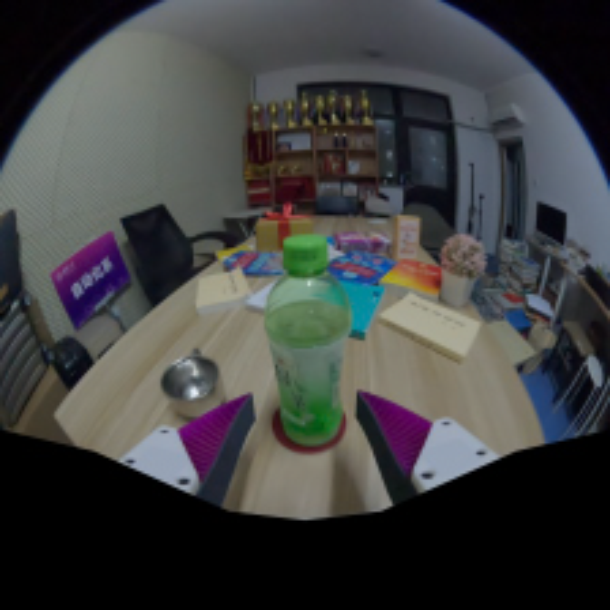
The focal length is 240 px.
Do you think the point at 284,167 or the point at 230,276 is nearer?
the point at 230,276

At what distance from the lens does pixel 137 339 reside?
41.4 centimetres

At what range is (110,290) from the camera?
1290mm

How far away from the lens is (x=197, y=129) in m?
1.95

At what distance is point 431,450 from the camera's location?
6.9cm

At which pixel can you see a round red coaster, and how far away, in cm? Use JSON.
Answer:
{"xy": [311, 447], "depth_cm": 22.1}

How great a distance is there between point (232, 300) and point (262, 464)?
0.39 m

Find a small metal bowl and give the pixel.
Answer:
(191,377)

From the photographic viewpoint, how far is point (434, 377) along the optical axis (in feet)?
0.97

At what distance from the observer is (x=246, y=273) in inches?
27.62

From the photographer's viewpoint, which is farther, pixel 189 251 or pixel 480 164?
pixel 480 164

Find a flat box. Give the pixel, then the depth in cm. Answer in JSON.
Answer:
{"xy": [428, 325], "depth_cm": 40.0}

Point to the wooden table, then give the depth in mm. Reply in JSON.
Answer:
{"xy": [164, 360], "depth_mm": 355}

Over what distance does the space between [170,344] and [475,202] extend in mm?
4071

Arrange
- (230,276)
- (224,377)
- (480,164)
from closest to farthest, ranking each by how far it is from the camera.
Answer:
1. (224,377)
2. (230,276)
3. (480,164)

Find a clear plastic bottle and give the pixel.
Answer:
(306, 349)

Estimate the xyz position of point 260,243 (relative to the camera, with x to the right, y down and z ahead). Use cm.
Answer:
(-20.1, -26.0, 99.7)

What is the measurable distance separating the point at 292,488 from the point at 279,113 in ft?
13.34

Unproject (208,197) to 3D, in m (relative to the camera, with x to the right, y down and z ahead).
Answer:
(-1.174, -1.270, 2.471)

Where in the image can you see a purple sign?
[96, 273]

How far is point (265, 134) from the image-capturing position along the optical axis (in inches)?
115.37

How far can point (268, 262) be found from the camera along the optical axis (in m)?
0.76

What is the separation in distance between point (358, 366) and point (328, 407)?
162 millimetres
